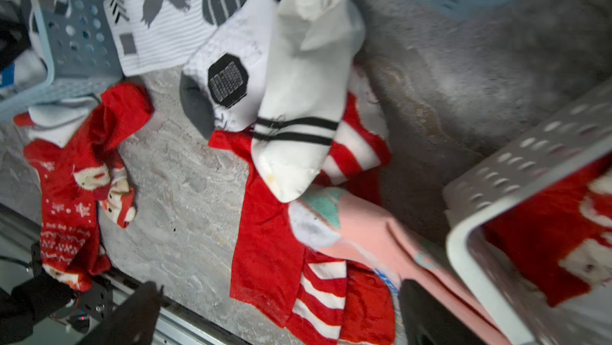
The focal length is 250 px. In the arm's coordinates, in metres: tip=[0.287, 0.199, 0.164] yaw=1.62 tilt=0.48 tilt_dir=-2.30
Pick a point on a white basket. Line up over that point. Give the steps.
White basket: pixel (575, 341)
Where the gripper would land: (327, 214)
Offset right in the image ≈ 0.176 m
Offset up in the image ≈ -0.094 m
Image right, in the arm's axes = (cos(yaw), sin(yaw)) = (cos(1.62), sin(1.62)) = (-0.049, 0.999)
Image up, in the arm's axes = (-sin(yaw), cos(yaw)) = (-0.999, -0.049)
Move = offset right * image right + offset up * image up = 0.176 * (-0.049, 0.999) + (-0.094) * (-0.999, -0.049) = (0.085, 0.180) m
Target = tip + move = (0.287, 0.199) + (0.085, 0.180) = (0.372, 0.379) m
Length of the move = sqrt(0.085^2 + 0.180^2) = 0.199 m
Lined up before the move (within 0.02 m)? 0.199 >= 0.02, so no
